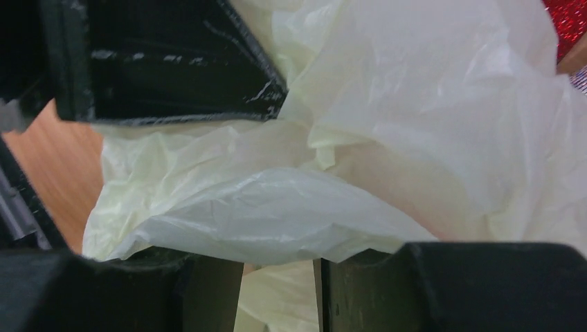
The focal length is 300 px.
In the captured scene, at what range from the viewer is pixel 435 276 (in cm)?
3.2

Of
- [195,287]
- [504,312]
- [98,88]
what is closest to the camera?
[504,312]

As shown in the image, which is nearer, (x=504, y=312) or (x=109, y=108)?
(x=504, y=312)

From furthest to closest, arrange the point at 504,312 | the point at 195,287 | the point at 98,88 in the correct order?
the point at 98,88 → the point at 195,287 → the point at 504,312

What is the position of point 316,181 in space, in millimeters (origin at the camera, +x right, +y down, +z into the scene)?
(7, 5, 81)

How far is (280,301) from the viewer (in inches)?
8.01

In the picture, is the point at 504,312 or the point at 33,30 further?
the point at 33,30

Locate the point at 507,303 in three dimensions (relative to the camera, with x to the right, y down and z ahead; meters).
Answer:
(0.022, 0.014, 0.030)

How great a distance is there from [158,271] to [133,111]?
0.070m

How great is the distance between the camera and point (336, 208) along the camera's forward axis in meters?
0.078

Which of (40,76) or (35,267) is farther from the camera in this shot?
(40,76)

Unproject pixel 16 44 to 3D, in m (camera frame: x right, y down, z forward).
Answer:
(-0.077, -0.034, 0.083)

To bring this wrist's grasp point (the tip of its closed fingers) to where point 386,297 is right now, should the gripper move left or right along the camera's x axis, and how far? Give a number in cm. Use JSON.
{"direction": "right", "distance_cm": 1.9}

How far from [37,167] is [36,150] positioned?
0.018 metres

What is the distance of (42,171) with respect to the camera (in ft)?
1.016

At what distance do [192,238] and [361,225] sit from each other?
42 millimetres

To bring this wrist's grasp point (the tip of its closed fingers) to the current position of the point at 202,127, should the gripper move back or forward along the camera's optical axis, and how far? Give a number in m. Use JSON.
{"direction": "back", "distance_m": 0.019}

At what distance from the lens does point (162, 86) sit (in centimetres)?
10.2

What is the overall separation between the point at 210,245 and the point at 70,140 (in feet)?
1.024

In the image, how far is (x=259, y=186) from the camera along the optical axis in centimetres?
7.9

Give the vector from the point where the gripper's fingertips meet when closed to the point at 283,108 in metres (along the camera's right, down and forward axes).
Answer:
(0.003, -0.042, -0.021)

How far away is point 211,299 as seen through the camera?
8.2 cm

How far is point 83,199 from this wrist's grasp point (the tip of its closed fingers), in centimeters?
24.9

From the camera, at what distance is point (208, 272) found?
7.9cm

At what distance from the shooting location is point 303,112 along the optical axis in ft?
0.401

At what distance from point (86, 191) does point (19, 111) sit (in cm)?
25.8

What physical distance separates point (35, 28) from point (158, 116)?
40 mm
